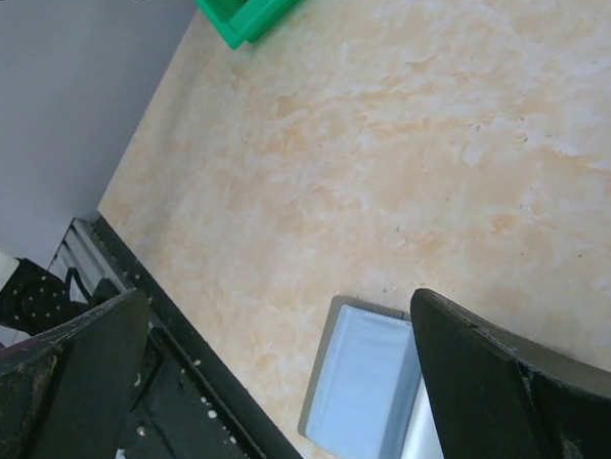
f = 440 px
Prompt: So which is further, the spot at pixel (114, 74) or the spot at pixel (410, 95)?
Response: The spot at pixel (114, 74)

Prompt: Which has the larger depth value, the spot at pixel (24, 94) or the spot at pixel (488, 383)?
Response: The spot at pixel (24, 94)

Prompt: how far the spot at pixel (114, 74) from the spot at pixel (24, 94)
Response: 13cm

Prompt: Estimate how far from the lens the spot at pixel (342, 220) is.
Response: 36cm

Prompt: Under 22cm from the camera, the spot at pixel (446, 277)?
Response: No

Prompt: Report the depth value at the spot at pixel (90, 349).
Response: 10cm

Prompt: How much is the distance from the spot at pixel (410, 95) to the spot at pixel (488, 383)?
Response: 30cm

